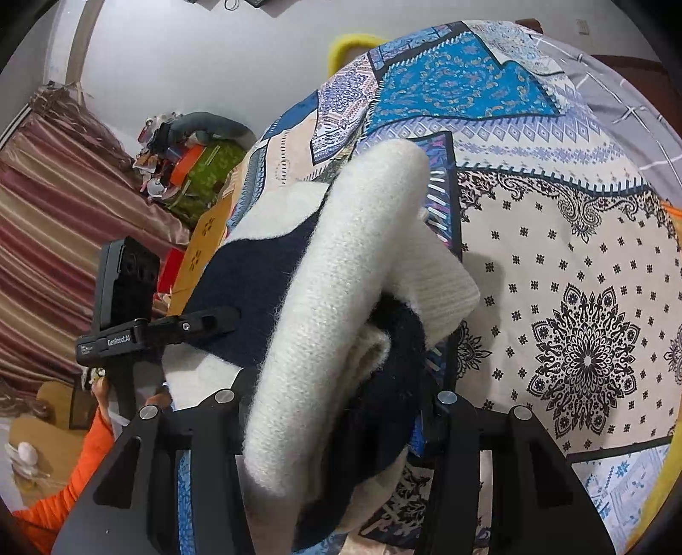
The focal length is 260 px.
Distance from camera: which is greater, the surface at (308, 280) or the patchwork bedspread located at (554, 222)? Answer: The patchwork bedspread located at (554, 222).
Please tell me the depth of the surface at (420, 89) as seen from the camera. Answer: 31.8 cm.
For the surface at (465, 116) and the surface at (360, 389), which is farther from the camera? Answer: The surface at (465, 116).
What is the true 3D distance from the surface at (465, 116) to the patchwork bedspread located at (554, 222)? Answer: 17.4 cm.
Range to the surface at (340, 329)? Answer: 6.9 cm.
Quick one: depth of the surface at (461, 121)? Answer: 22.4 cm.
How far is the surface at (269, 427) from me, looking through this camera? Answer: 6.3 cm.
